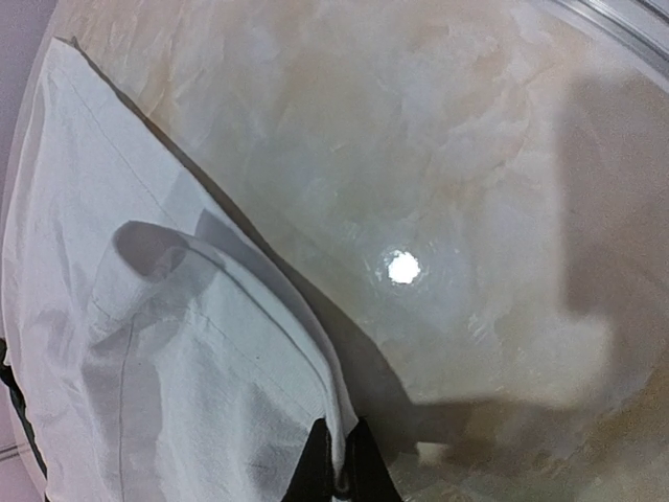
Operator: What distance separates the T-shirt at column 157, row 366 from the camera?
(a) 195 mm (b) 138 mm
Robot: (b) 138 mm
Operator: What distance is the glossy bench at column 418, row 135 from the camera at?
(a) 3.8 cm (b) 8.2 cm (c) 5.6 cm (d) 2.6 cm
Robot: (b) 8.2 cm
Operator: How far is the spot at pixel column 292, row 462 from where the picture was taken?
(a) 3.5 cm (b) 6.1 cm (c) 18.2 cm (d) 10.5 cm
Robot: (d) 10.5 cm
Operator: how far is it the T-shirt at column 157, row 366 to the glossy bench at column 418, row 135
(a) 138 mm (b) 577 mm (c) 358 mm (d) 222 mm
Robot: (a) 138 mm
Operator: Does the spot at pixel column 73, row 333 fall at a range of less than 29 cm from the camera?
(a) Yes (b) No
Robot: (a) Yes
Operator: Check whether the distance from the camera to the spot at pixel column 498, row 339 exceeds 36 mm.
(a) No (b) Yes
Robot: (b) Yes
